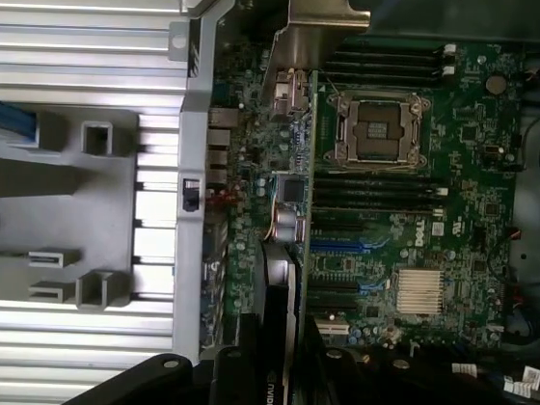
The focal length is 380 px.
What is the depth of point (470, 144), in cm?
37.5
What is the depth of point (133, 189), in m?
0.40
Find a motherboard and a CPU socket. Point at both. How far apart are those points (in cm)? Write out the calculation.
Motherboard: pixel (380, 171), depth ≈ 37.4 cm
CPU socket: pixel (378, 122), depth ≈ 37.1 cm
Offset in the image plane ≈ 4.7 cm
Depth offset = 37.4 - 37.1 = 0.3 cm
Distance = √(offset in the image plane² + depth offset²) = √(4.7² + 0.3²) = 4.7 cm
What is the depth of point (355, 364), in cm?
11.2
